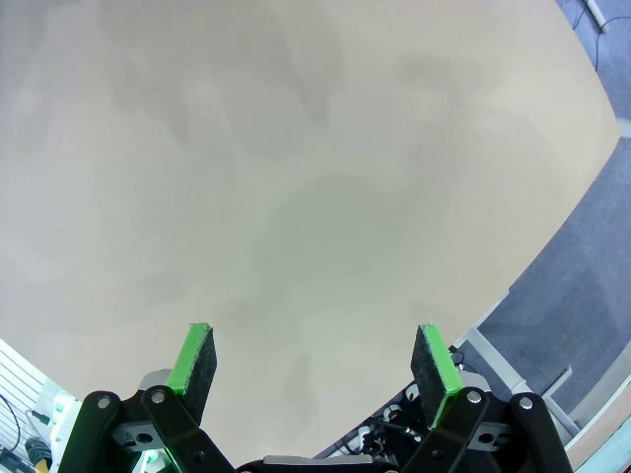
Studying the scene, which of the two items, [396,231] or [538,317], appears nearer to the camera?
[396,231]

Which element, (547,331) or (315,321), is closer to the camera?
(315,321)

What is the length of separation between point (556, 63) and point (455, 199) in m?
0.173

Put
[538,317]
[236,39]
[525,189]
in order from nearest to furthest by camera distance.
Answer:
1. [236,39]
2. [525,189]
3. [538,317]

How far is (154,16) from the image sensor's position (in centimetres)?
19.1

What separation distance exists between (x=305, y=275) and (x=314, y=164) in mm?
85

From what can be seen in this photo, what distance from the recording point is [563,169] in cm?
28.0

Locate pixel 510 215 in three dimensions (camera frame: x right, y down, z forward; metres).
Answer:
(0.173, -0.027, 0.286)

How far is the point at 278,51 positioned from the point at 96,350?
0.285m

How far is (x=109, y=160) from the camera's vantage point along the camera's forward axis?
0.219 metres

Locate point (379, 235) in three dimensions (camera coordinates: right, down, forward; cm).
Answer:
(4.8, -0.8, 27.1)

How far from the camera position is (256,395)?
0.304 m

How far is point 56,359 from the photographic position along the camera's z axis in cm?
26.1

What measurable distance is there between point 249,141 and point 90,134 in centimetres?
11.9

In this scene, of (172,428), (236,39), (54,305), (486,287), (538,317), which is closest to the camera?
(172,428)

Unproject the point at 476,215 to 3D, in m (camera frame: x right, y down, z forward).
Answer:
(0.135, -0.026, 0.280)

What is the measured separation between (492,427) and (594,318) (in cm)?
221.2

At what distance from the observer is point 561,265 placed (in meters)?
1.411

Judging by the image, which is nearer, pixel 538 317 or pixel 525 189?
pixel 525 189

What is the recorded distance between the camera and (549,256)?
1.381m

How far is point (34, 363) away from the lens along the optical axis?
0.258 metres

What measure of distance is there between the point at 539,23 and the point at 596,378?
268.4 cm

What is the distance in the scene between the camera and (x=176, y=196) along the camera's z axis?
0.776 ft
